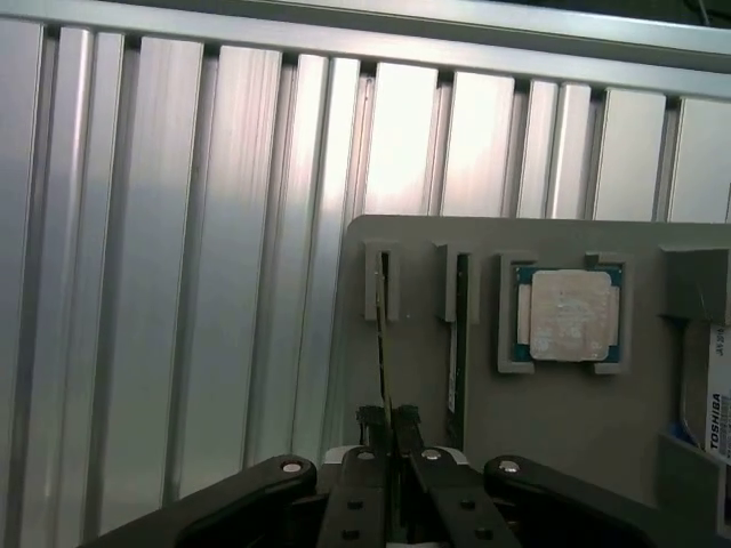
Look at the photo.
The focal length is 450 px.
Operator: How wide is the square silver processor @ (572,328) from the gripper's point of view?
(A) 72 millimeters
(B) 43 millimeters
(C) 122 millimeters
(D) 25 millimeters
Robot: B
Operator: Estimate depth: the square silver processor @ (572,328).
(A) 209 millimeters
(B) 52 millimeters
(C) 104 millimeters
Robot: A
